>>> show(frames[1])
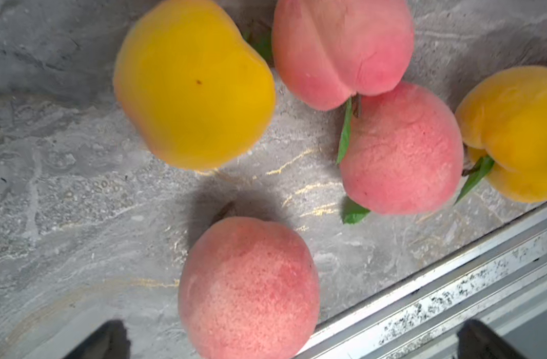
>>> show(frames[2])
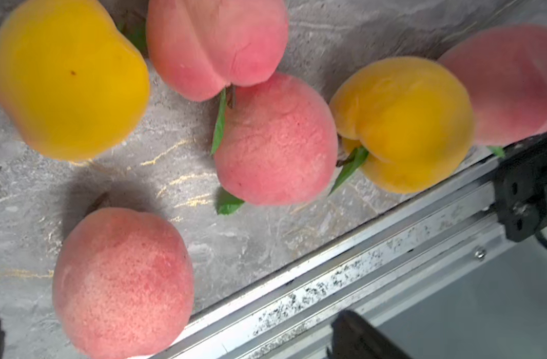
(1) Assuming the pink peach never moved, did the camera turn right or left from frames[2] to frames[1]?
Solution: left
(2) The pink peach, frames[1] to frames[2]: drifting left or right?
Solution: left
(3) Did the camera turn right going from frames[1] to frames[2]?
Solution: yes
